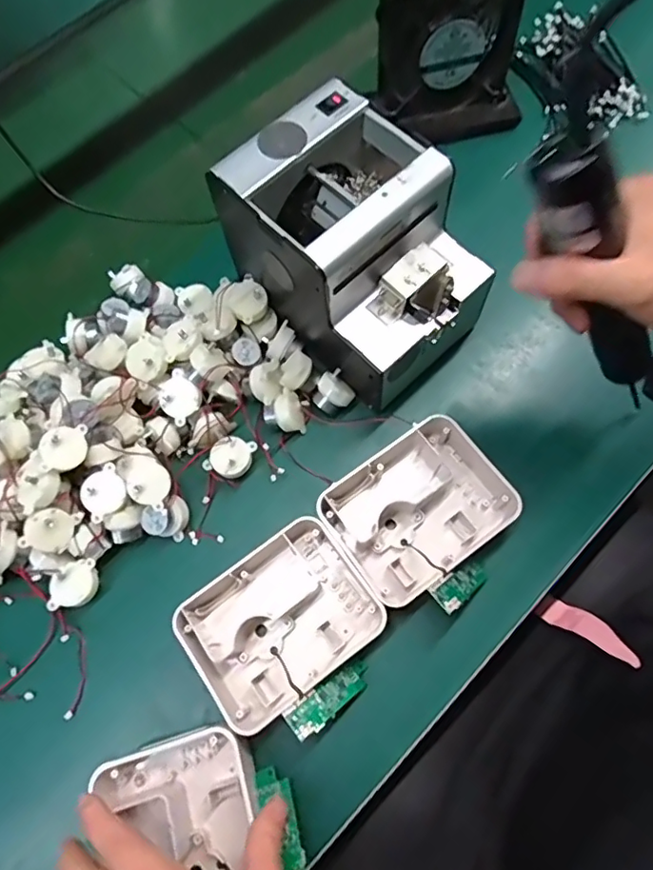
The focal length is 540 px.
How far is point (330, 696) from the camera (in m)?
0.373
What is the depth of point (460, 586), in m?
0.387
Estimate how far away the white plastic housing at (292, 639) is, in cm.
39.9
